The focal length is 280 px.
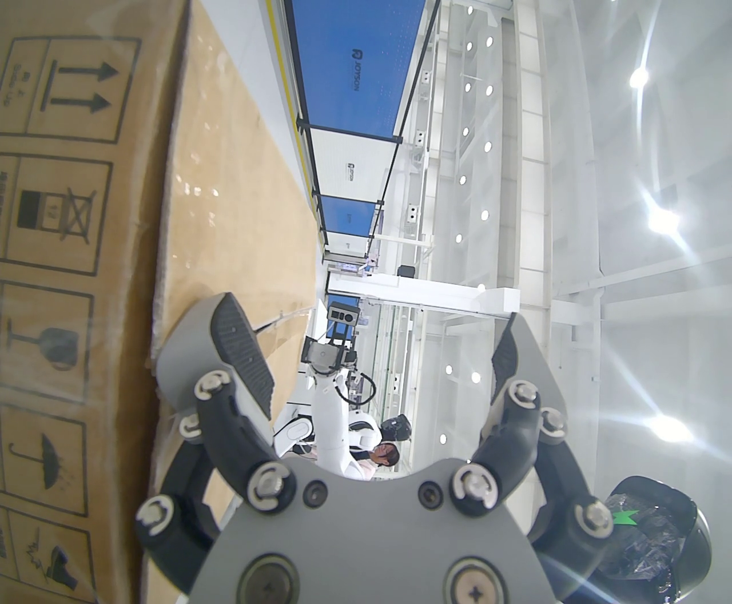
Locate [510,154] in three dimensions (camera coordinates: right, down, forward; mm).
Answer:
(2768, -2991, 5392)

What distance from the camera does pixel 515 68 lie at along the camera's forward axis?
524.5 centimetres

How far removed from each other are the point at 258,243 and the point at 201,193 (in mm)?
68

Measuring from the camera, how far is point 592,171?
4.12 meters

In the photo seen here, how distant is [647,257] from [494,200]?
9.629 feet

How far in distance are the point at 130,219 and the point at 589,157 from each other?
230.76 inches

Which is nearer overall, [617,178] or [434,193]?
[617,178]

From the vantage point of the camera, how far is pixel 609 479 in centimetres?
368.8

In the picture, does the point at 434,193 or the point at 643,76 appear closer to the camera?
the point at 643,76

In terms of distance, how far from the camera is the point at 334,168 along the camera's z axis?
11.261 ft

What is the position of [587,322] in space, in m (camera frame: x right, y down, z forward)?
(3.418, 0.330, 4.265)

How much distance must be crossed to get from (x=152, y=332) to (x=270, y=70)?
2727 millimetres

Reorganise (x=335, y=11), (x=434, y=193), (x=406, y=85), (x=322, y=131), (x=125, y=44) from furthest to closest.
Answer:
(x=434, y=193) → (x=322, y=131) → (x=406, y=85) → (x=335, y=11) → (x=125, y=44)

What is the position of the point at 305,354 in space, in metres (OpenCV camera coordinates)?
(-0.130, 0.101, 0.522)

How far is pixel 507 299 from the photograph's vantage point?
197.91 inches

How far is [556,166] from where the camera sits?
482.7 centimetres

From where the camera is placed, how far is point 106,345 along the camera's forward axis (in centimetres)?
7.6

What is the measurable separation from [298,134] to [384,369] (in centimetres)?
554.6

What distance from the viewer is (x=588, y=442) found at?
4.03 meters

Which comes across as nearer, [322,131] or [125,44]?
[125,44]

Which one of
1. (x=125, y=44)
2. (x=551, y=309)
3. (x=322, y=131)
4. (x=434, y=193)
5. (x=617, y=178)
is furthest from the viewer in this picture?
(x=434, y=193)

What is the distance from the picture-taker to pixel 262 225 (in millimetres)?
165

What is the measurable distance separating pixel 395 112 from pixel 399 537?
3160mm
